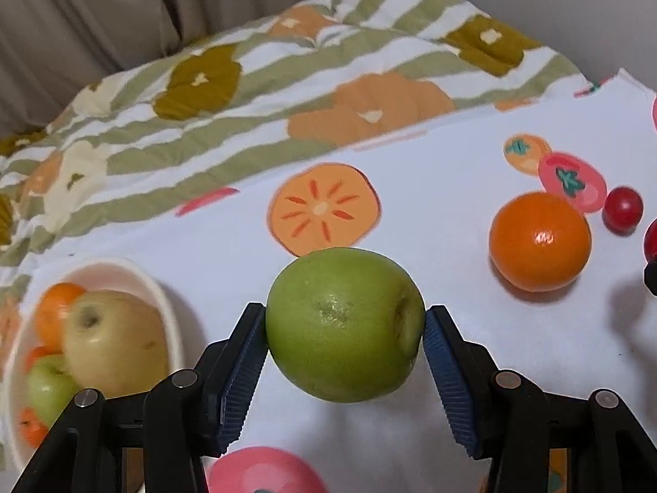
Could you tell me whether the apple at (345, 311) would fit into a gap 0.08 meters wide? Yes.
Which sits closer to the camera, the apple at (345, 311) or the bowl, in this frame? The apple.
